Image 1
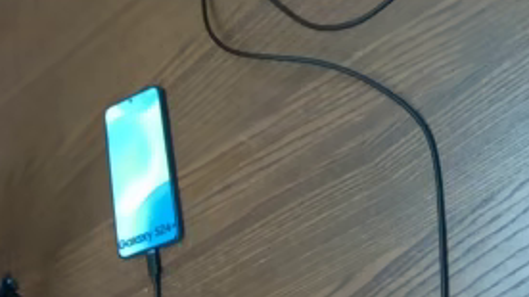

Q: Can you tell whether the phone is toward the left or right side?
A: left
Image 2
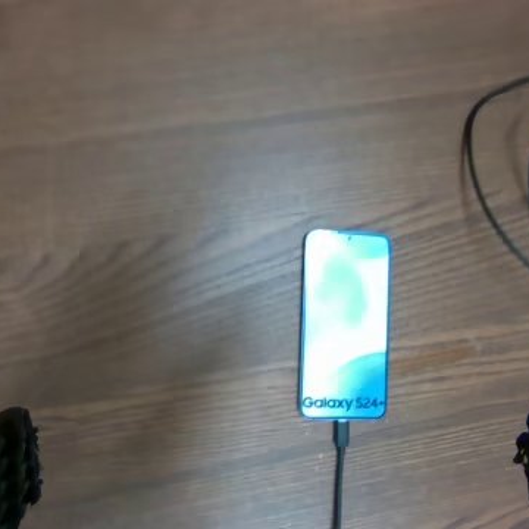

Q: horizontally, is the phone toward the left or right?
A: right
